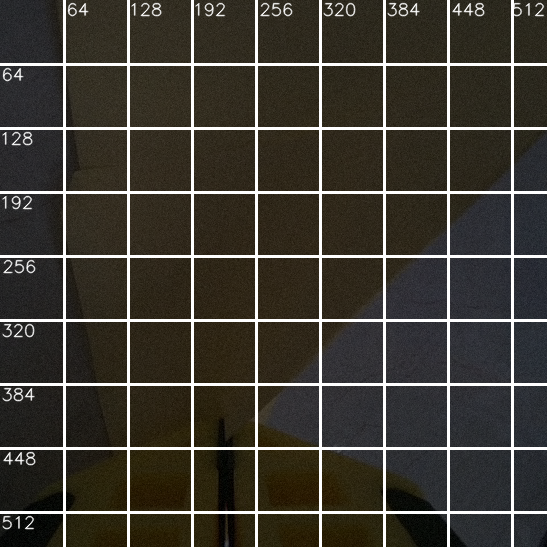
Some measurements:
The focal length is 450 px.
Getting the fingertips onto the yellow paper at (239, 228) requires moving 0 centimetres right, 4 centimetres up and 3 centimetres forward.
